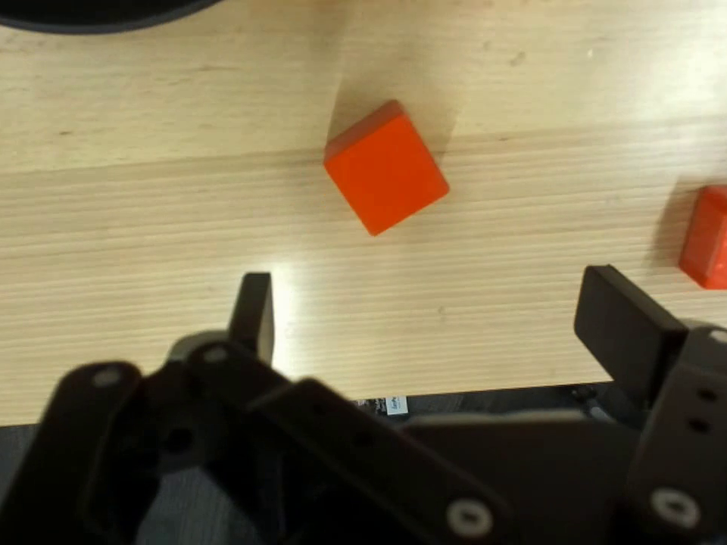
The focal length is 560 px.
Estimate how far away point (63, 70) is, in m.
0.227
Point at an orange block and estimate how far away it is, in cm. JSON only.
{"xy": [378, 161], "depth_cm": 22.1}
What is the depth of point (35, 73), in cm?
22.8
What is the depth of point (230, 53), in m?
0.222
